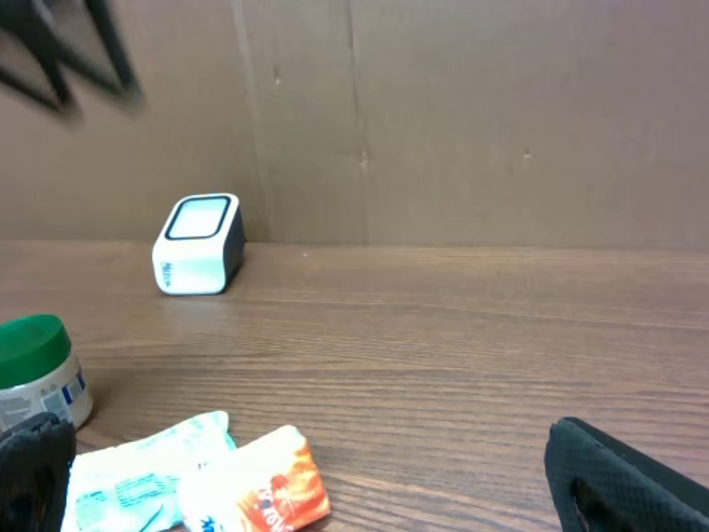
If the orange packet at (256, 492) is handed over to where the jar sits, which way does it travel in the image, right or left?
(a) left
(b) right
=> a
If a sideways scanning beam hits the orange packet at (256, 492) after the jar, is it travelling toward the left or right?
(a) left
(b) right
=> b
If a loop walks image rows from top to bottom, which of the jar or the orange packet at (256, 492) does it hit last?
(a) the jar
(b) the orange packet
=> b
